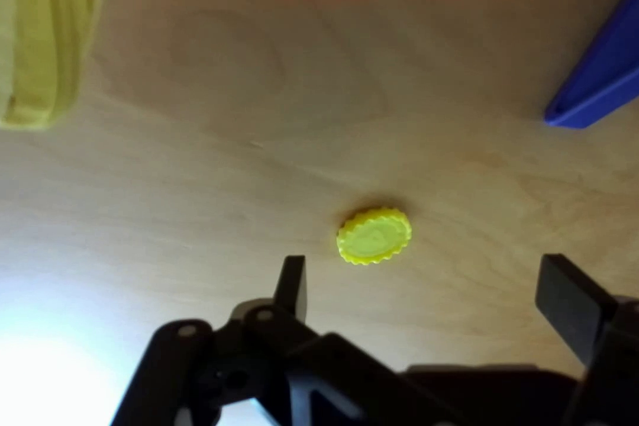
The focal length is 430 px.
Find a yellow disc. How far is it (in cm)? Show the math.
Location: (374, 236)
Edge pixels: (336, 240), (412, 230)
Apparent size = √((412 - 336)² + (240 - 230)²) = 77 px
True size ≈ 3.2 cm
Depth = focal length × true size / apparent size = 430 × 3.2 / 77 = 17.9 cm
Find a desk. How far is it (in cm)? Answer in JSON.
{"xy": [210, 195], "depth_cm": 14.6}
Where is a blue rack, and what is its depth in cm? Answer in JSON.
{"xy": [631, 65], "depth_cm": 12.7}
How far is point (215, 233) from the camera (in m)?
0.16
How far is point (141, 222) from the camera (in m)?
0.15
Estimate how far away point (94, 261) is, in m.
0.15
